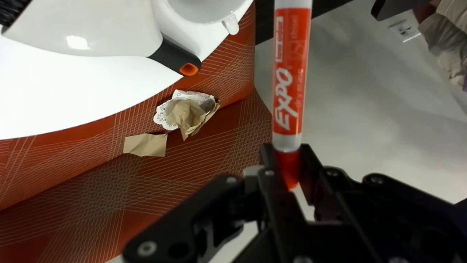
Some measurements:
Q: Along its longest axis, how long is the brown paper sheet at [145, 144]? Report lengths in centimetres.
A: Maybe 16.5 centimetres.
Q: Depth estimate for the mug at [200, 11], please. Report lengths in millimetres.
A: It's about 253 millimetres away.
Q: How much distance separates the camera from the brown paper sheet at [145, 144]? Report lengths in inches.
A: Estimated at 43.3 inches.
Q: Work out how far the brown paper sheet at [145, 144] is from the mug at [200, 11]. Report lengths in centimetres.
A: It's about 92.8 centimetres.
